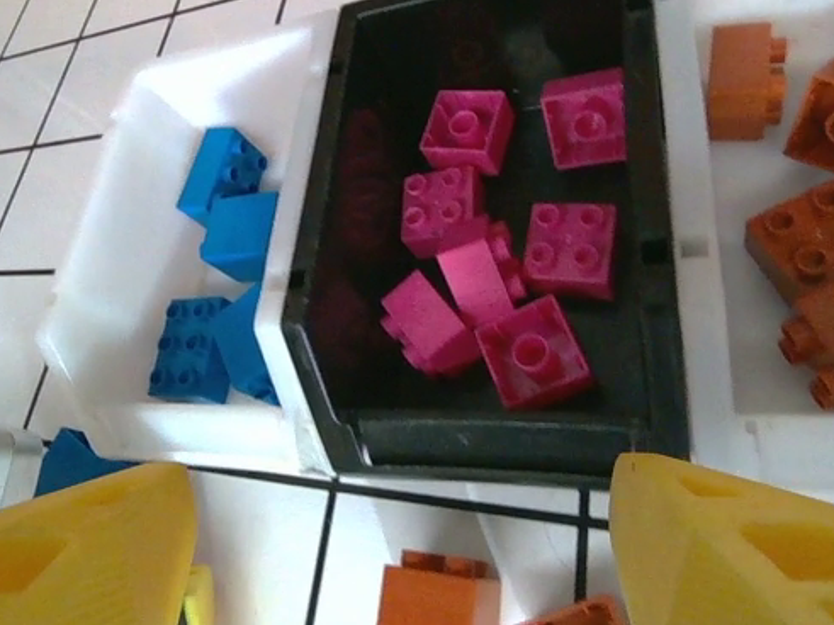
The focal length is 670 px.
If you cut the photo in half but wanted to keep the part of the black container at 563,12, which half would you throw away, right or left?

Left.

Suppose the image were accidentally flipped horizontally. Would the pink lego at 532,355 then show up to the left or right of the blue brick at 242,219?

Left.

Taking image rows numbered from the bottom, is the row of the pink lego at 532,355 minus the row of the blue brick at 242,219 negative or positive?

Negative.

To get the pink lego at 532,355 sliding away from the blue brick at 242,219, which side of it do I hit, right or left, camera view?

Left.

